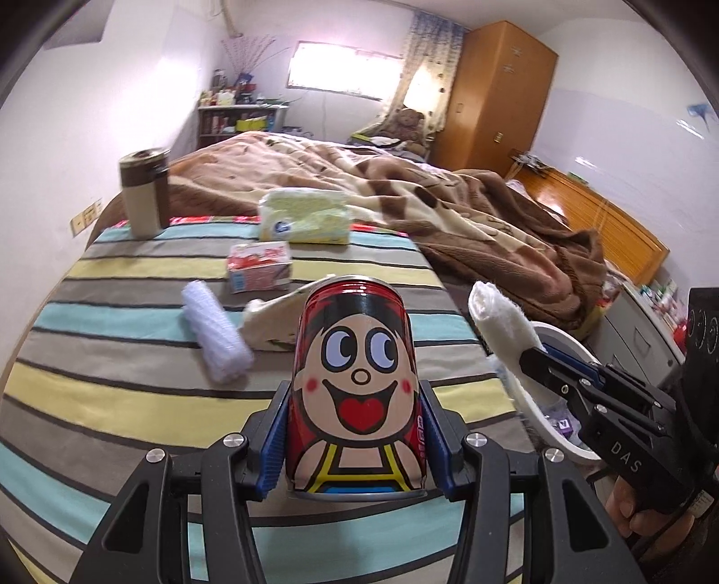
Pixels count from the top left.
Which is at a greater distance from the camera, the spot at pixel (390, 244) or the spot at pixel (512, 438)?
the spot at pixel (390, 244)
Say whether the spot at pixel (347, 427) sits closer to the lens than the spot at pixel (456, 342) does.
yes
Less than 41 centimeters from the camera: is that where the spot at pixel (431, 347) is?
yes
